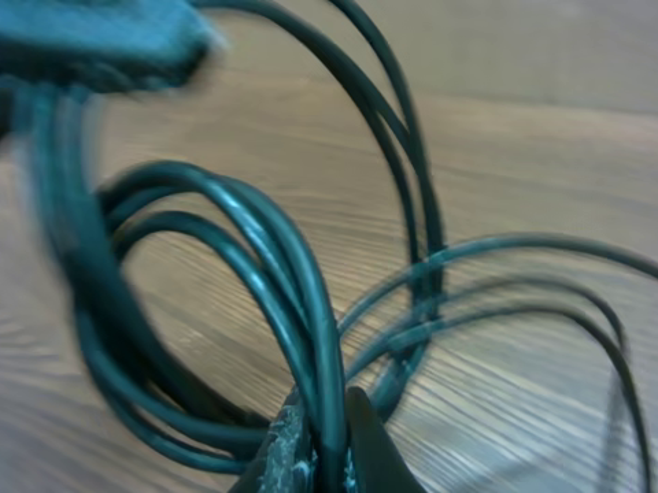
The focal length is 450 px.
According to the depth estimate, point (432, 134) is 21.6 in from the camera.
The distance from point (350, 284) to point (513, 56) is 14.5 in.
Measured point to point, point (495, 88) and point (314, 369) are 23.2 in apart.
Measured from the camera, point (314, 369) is 3.4 in away.
